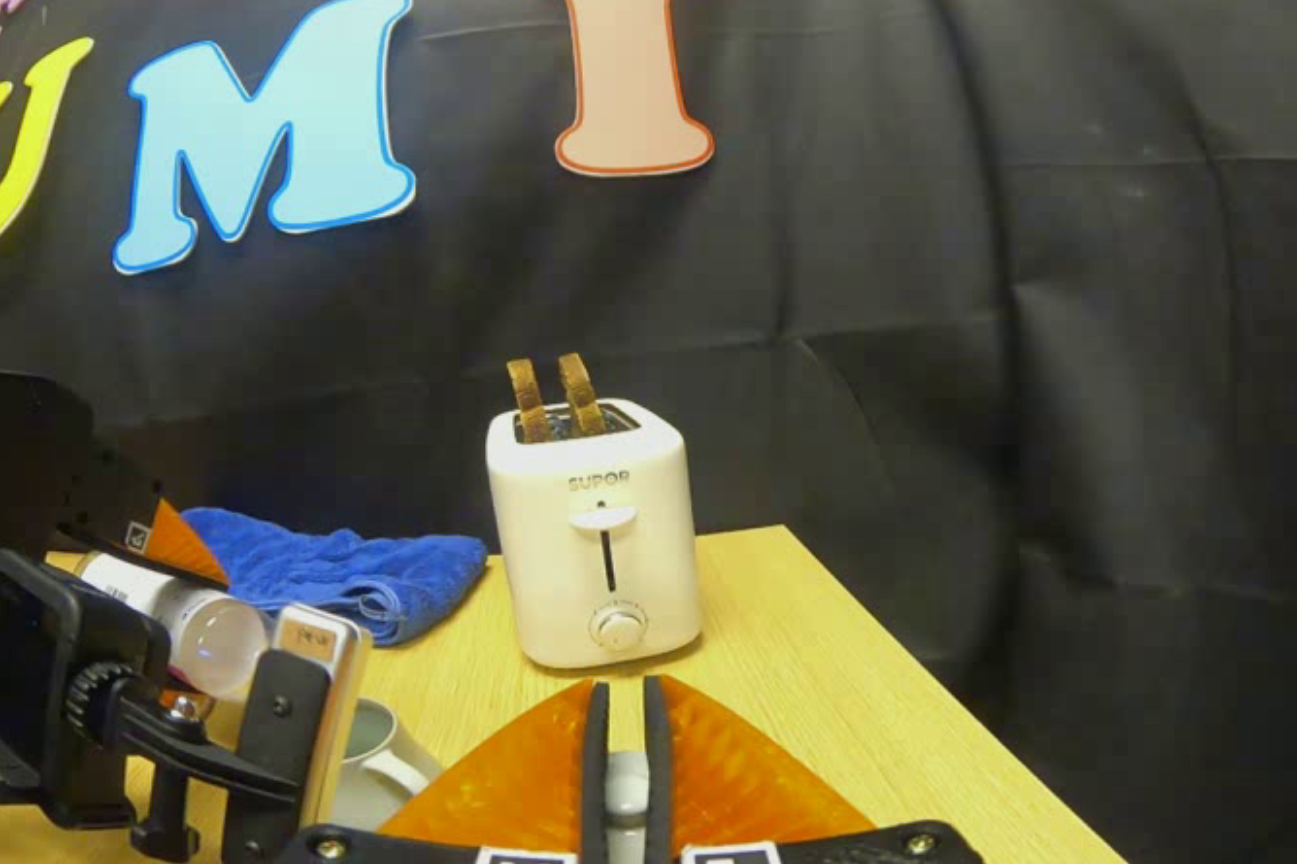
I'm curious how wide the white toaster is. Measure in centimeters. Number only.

11.5

